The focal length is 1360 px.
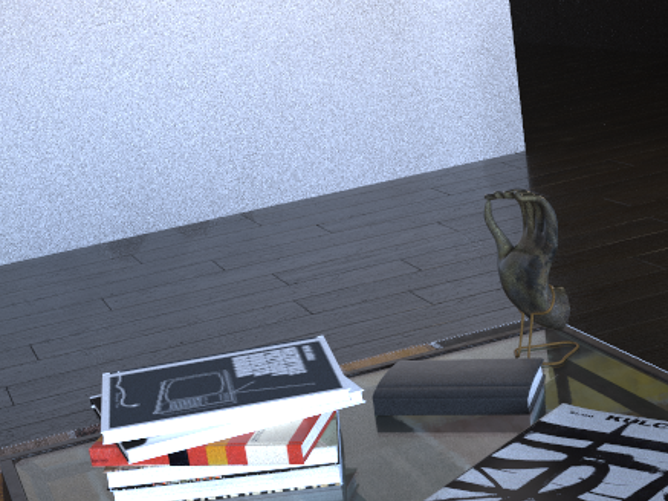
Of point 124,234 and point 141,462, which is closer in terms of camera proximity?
point 141,462

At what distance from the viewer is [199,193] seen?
4.63m

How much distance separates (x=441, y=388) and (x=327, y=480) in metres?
0.22

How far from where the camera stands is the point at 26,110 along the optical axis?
14.3 ft

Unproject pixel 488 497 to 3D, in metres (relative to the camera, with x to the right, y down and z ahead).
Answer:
(0.14, 0.23, 1.29)

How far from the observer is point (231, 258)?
4090 mm

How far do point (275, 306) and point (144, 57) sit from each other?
1310 millimetres

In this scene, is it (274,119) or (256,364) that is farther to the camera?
(274,119)

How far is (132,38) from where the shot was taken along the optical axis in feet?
14.6

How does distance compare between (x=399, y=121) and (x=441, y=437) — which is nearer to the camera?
(x=441, y=437)

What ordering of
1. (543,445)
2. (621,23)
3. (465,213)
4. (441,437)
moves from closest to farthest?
(543,445)
(441,437)
(465,213)
(621,23)

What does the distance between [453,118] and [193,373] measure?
136 inches

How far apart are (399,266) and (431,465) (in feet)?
7.56

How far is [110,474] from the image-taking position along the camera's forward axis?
1.44m

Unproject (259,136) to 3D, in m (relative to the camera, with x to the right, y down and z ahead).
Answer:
(-0.26, -0.39, 4.67)

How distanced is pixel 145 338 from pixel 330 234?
3.16 feet

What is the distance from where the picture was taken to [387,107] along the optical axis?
481cm

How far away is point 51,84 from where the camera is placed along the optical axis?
4382 mm

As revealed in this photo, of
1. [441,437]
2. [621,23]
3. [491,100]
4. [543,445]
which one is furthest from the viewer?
[621,23]

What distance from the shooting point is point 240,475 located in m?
1.43

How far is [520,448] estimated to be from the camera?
139 cm

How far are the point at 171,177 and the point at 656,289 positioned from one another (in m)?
1.88

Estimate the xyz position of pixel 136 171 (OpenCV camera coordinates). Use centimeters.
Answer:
(-67, -27, 454)
